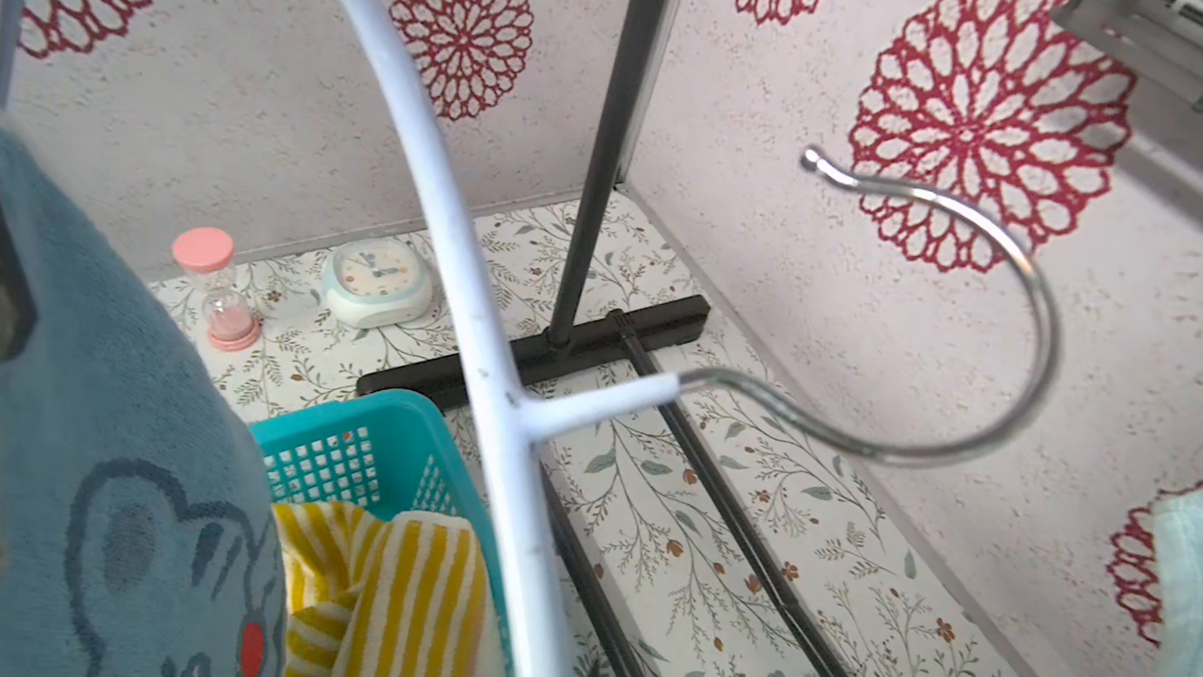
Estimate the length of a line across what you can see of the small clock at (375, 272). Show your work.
True span ≈ 9.4 cm
Endpoints: (370, 240), (384, 325)
Span in the image = √((384 − 370)² + (325 − 240)²) = 86 px
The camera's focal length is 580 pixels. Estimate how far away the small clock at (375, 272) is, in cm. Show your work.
Depth = focal length × true span / span in the image = 580 × 9.4 / 86 = 63.4 cm
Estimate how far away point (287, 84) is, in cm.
58.2
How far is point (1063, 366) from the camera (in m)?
0.466
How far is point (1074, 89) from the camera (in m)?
0.412
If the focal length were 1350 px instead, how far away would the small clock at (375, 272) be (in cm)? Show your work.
Depth = focal length × true span / span in the image = 1350 × 9.4 / 86 = 147.6 cm
